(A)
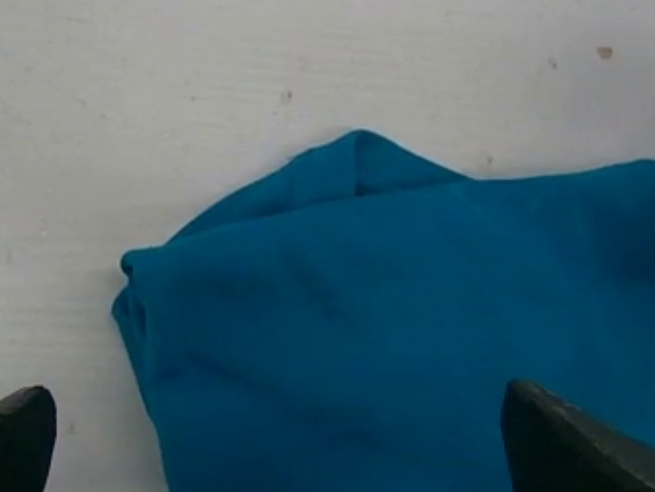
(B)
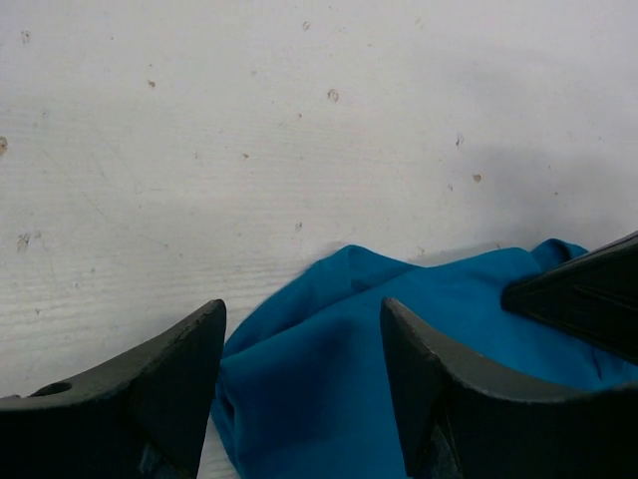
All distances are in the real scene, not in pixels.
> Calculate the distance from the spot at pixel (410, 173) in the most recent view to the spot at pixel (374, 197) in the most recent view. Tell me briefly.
Looks like 31mm.
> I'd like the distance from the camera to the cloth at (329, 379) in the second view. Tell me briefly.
164mm from the camera.
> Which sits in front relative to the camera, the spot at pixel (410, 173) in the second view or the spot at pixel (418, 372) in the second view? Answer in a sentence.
The spot at pixel (418, 372) in the second view is closer.
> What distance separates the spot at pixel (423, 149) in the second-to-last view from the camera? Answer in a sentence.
The camera is 267mm from the spot at pixel (423, 149) in the second-to-last view.
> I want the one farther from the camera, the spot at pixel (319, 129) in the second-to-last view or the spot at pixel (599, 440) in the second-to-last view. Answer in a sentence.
I'd go with the spot at pixel (319, 129) in the second-to-last view.
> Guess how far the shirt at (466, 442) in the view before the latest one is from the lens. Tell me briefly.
Depth: 233mm.
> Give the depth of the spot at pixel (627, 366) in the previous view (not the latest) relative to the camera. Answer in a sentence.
Its depth is about 250mm.
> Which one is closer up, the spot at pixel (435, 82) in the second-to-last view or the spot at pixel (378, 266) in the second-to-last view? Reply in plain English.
The spot at pixel (378, 266) in the second-to-last view, I think.
